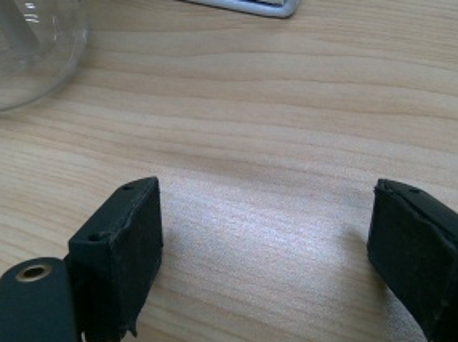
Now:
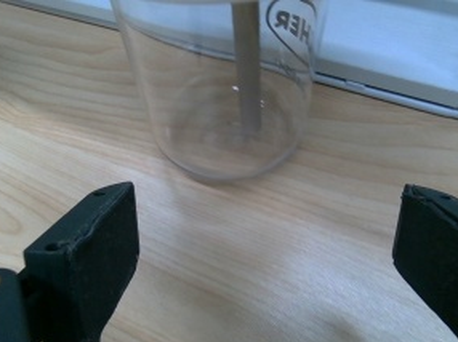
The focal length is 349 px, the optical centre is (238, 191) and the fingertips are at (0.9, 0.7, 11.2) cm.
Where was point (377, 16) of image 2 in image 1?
out of view
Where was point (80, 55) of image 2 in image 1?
out of view
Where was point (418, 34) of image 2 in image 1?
out of view
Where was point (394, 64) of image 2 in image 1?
out of view
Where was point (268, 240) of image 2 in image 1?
[38, 176]
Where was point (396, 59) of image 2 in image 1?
out of view
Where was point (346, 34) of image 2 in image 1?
out of view
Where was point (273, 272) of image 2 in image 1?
[38, 211]
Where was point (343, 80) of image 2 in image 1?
out of view
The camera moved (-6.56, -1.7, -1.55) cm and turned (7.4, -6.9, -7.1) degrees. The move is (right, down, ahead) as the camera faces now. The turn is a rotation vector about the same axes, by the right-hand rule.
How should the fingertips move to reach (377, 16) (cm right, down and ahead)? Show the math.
In image 1: out of view, so can't triangulate
Estimated depth ~ 21.1 cm
Right of the camera ~ 8.5 cm
Down from the camera ~ -10.7 cm
Offset = (right, down, depth) - fingertips = (8.5, -10.7, 21.1) - (0.9, 0.7, 11.2) = (7.6, -11.4, 9.9) cm
Between the fingers? no
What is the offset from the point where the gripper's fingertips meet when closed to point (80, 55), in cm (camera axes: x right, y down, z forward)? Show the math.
In image 1: out of view, so can't triangulate
Estimated depth ~ 22.6 cm
Right of the camera = (x - centre x) * depth / focal length = (80 - 238) * 22.6 / 349 = -10.2 cm
Down from the camera = (y - centre y) * depth / focal length = (55 - 191) * 22.6 / 349 = -8.8 cm
Offset = (right, down, depth) - fingertips = (-10.2, -8.8, 22.6) - (0.9, 0.7, 11.2) = (-11.1, -9.5, 11.4) cm
Between the fingers? no
